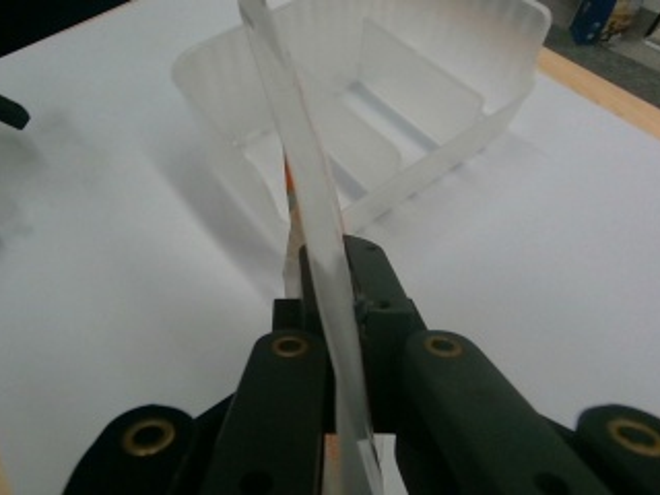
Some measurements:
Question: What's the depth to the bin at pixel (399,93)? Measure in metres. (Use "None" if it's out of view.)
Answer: 0.377 metres

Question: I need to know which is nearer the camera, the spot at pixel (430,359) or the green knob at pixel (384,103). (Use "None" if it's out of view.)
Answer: None

